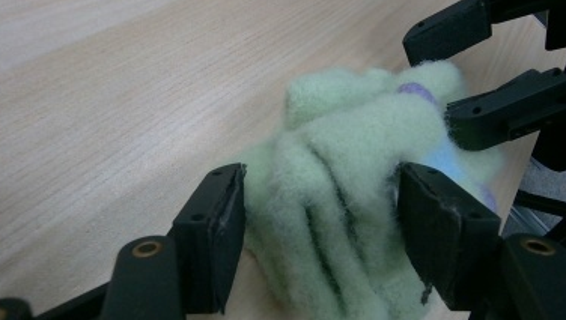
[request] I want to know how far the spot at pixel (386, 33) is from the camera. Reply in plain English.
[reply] The spot at pixel (386, 33) lies at roughly 19.3 centimeters from the camera.
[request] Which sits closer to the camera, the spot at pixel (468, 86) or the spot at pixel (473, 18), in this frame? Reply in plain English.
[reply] In this photo, of the spot at pixel (468, 86) and the spot at pixel (473, 18), the one closer to the camera is the spot at pixel (473, 18).
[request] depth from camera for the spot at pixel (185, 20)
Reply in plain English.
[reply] The depth of the spot at pixel (185, 20) is 14.5 centimeters.
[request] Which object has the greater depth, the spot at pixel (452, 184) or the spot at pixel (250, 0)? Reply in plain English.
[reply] Comparing the spot at pixel (452, 184) with the spot at pixel (250, 0), the object at greater depth is the spot at pixel (250, 0).
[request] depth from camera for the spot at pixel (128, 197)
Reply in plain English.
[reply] The distance between the camera and the spot at pixel (128, 197) comes out to 10.9 centimeters.
